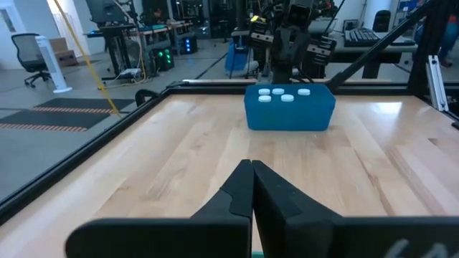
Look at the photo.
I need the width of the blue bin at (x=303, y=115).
about 17.3 centimeters
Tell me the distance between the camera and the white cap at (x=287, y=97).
about 48.8 centimeters
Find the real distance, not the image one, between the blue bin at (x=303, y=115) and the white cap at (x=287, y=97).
about 5.1 centimeters
